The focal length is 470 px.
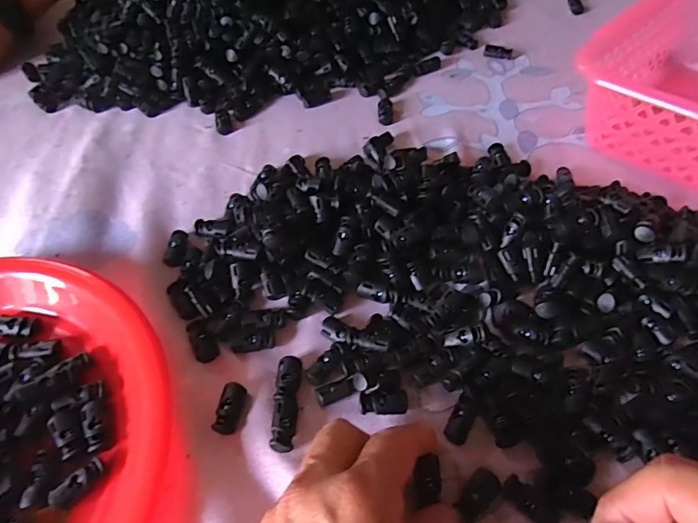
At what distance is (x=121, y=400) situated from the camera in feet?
0.892

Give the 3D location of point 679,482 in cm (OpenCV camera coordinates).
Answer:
(11.4, 7.6, 16.1)

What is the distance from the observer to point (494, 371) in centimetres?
27.2

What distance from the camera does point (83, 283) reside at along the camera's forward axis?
296mm

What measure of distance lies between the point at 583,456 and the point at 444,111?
299mm

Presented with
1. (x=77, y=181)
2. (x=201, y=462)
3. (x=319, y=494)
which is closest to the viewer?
(x=319, y=494)

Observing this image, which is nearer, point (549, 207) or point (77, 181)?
point (549, 207)

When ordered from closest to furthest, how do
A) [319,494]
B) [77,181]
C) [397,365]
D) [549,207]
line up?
[319,494], [397,365], [549,207], [77,181]

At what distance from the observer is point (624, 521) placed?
0.560 feet

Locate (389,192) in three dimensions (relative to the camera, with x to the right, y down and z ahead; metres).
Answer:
(0.028, -0.048, 0.324)

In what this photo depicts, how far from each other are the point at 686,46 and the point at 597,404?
362 mm

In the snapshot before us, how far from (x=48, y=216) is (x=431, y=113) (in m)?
0.326

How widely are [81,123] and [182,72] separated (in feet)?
0.344

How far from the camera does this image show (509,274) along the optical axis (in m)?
0.310

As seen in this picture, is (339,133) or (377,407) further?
(339,133)

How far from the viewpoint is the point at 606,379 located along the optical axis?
0.876 ft

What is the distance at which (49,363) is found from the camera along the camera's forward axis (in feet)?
0.920

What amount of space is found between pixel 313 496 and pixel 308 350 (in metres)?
0.119

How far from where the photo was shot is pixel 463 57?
1.531 feet

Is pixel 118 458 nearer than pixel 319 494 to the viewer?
No

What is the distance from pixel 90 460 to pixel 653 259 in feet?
1.160

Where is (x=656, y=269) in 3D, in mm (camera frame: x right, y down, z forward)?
(194, 5, 295)

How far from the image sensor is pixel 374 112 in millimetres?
425
